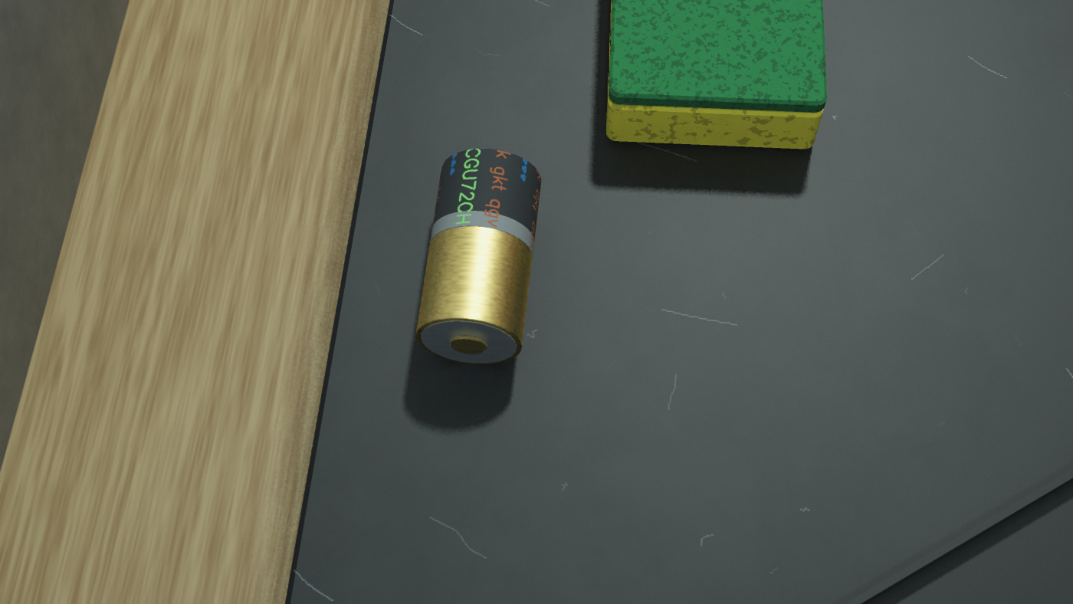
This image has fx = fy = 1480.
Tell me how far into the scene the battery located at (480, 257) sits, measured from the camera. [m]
Somewhere near 0.452 metres.
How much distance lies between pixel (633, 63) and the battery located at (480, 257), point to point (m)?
Roughly 0.090 metres.
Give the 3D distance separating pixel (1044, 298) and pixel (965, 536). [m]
It comes to 0.093 metres.
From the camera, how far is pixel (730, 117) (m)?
It's roughly 0.491 metres from the lens.
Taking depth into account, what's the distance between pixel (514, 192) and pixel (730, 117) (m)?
Around 0.080 metres, point to point.
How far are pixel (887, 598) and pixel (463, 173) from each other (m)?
Approximately 0.182 metres.
